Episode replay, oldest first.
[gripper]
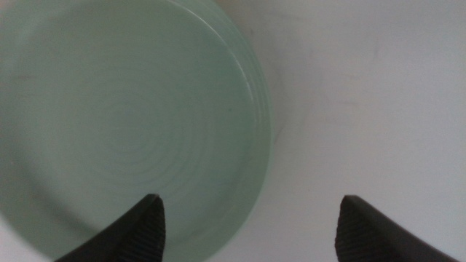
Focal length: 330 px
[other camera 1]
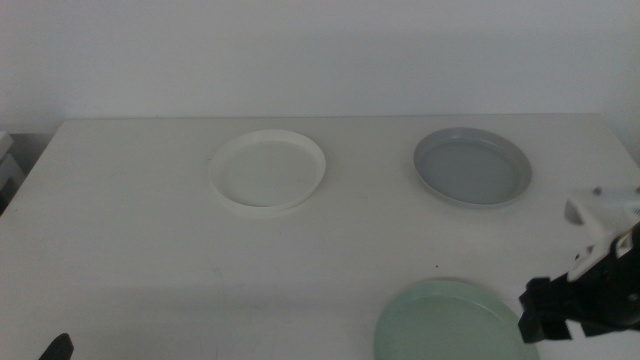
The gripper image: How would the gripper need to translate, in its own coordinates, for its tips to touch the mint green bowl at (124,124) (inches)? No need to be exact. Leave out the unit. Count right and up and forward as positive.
(-3, 0, 3)
